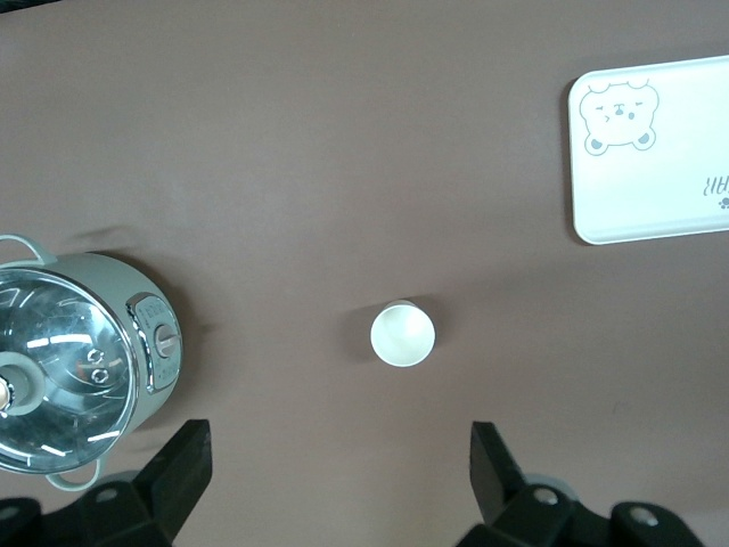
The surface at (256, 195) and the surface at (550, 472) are 58 centimetres apart.
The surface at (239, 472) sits 65 centimetres from the camera.
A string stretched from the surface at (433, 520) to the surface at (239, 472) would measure 30 centimetres.
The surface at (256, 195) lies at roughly 59 centimetres from the camera.
